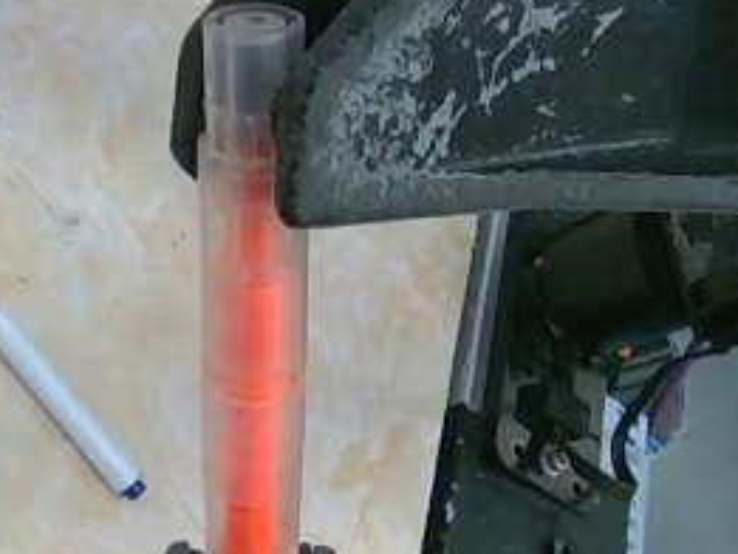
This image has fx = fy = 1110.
How far away from the viewer does the surface at (x=733, y=122) sit?
Options: 5 centimetres | 3 centimetres | 13 centimetres | 8 centimetres
Answer:
13 centimetres
How far away from the viewer does the surface at (x=479, y=399) sit?
Options: 47 centimetres | 22 centimetres
Answer:
47 centimetres
How far away from the viewer does the surface at (x=459, y=224) sit?
Options: 51 centimetres | 74 centimetres
Answer:
51 centimetres
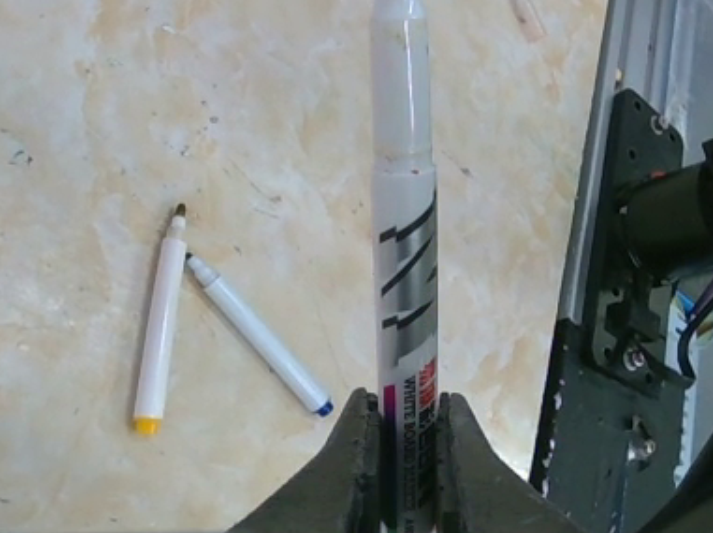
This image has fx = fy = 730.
How far away from the viewer does the surface at (x=597, y=92) sit?
Options: 48 centimetres | 28 centimetres | 84 centimetres
Answer:
48 centimetres
How far away from the viewer does the surface at (x=451, y=460) sit?
Options: 6 centimetres | 11 centimetres | 18 centimetres
Answer:
11 centimetres
How far away from the viewer does the surface at (x=521, y=397) sit?
Options: 38 centimetres | 69 centimetres | 20 centimetres | 11 centimetres
Answer:
38 centimetres
